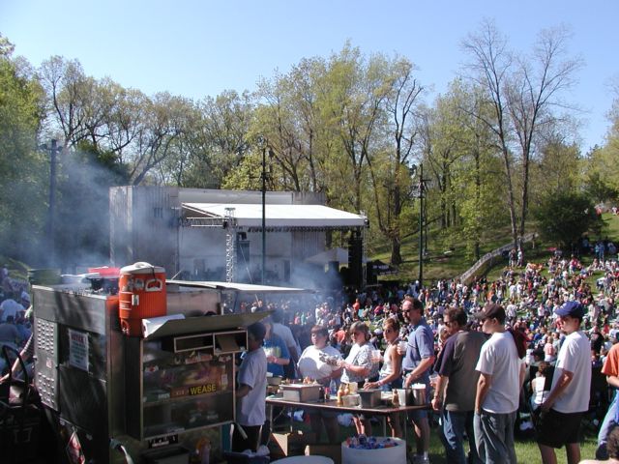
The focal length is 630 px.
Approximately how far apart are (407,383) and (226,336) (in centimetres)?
220

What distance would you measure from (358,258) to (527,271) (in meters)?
7.63

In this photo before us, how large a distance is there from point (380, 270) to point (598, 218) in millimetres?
13655

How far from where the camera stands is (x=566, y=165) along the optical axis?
46812mm

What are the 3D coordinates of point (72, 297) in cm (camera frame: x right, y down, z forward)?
(-162, 45, 430)

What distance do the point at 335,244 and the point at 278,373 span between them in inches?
1436

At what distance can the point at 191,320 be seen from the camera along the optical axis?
3.91 meters

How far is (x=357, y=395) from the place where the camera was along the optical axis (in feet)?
17.9

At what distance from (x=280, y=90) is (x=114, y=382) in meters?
35.8

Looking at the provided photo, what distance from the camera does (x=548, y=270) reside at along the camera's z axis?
30000 mm

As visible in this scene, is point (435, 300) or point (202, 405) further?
point (435, 300)

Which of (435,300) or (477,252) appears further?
(477,252)

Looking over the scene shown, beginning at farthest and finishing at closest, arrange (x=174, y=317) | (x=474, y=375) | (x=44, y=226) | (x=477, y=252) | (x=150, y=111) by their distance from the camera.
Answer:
(x=150, y=111)
(x=477, y=252)
(x=44, y=226)
(x=474, y=375)
(x=174, y=317)

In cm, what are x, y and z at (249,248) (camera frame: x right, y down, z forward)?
(-273, 76, 2845)

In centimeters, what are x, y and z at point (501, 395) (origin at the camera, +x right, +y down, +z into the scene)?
(143, 122, 468)

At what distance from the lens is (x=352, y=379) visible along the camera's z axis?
6328mm

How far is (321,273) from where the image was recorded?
100 ft

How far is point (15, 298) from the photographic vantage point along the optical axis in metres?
14.8

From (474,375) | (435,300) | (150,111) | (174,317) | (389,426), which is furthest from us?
(150,111)

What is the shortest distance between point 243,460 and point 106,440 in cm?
108

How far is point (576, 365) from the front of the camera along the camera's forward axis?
15.6 ft

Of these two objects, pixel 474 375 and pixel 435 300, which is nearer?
pixel 474 375

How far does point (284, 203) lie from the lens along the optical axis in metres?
32.7
